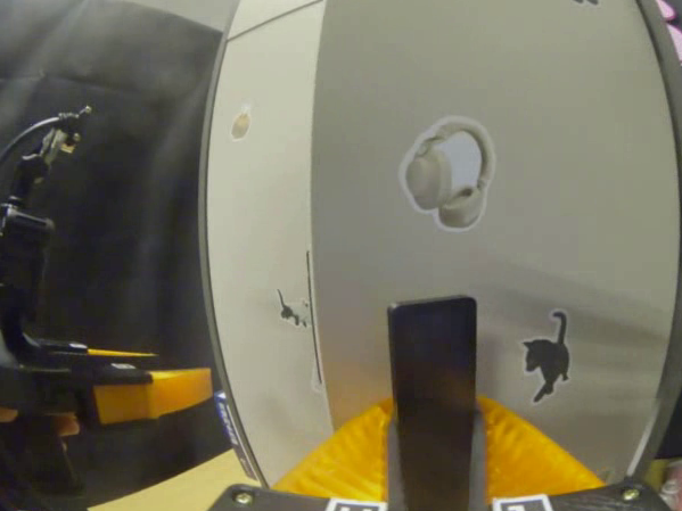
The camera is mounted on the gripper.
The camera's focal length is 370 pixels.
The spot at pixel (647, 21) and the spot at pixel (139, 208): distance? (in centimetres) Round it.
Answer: ~84 centimetres
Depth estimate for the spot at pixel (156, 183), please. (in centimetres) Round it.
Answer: 70 centimetres from the camera.
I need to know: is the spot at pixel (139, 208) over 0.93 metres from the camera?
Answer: no
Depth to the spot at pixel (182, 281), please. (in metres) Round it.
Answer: 0.71 metres.
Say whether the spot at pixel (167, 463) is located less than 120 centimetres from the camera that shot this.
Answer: yes
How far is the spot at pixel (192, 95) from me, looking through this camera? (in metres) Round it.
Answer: It's roughly 0.73 metres from the lens.
